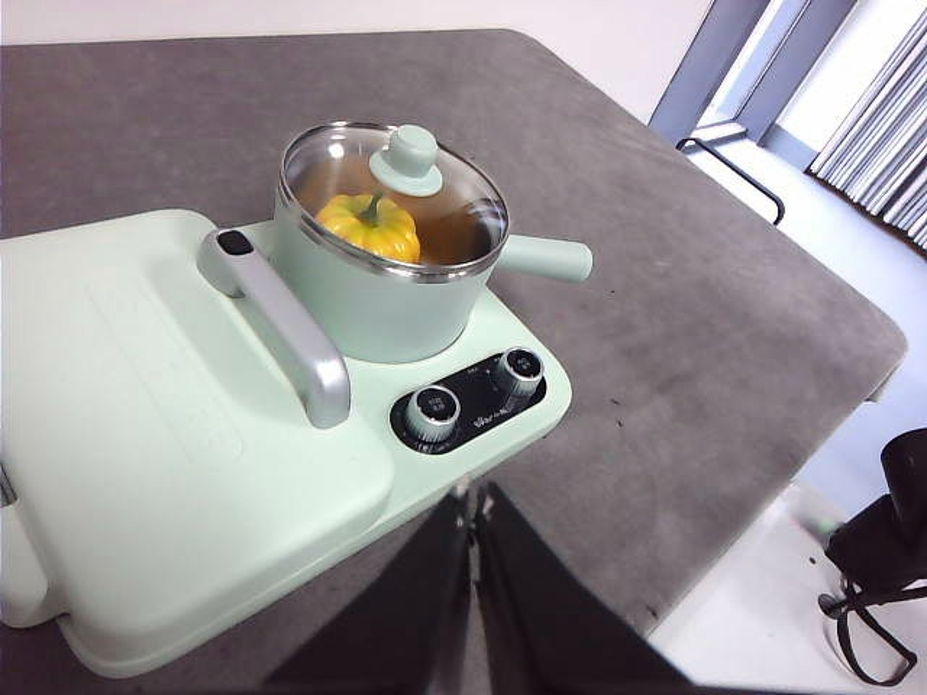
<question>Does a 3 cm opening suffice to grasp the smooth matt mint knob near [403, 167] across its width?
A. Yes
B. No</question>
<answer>B</answer>
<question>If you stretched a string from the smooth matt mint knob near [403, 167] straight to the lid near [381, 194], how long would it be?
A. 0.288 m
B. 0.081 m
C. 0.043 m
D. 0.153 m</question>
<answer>C</answer>
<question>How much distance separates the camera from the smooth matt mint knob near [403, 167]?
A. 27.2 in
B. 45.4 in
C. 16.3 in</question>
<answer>C</answer>
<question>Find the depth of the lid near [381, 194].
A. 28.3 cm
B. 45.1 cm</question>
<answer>B</answer>
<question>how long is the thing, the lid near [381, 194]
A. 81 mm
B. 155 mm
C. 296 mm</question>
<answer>B</answer>
